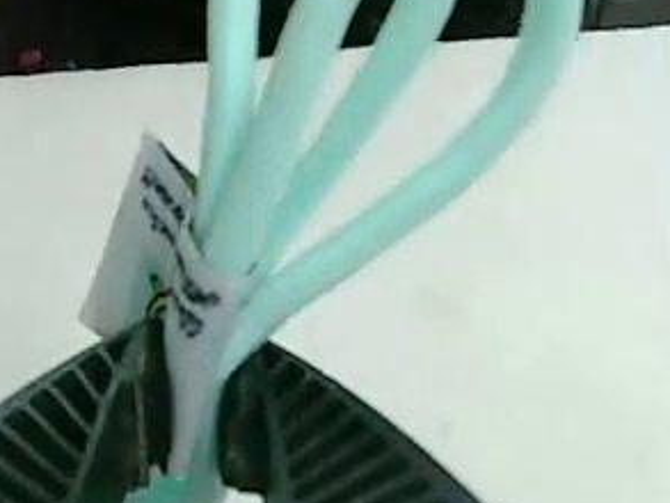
Prompt: how far between the spot at (652, 282) and the spot at (222, 257)
(in inches)
Response: 12.4 inches

Prompt: Would you say the spot at (252, 156) sits under 9 inches away from the camera?
Response: Yes

Prompt: Where along the depth axis is the spot at (435, 376), counting from the camera? (in inches)
Response: 15.8 inches

Prompt: Find which of the spot at (222, 257) and the spot at (531, 366) lies farther from the camera.
Response: The spot at (531, 366)

Prompt: how far away is the spot at (604, 312) from the camera in this shot
(in inches)
Response: 16.0 inches

